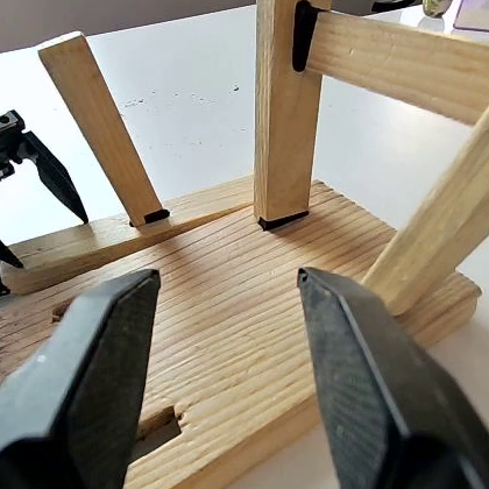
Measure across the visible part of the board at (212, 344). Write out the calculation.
Physical size: about 13.8 cm
Edge pixels: (170, 240), (259, 462)
Size in pixels = sqrt((259 - 170)^2 + (462 - 240)^2) = 239 px
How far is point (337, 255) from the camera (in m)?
0.21
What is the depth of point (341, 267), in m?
0.20
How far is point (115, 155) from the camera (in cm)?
22.5
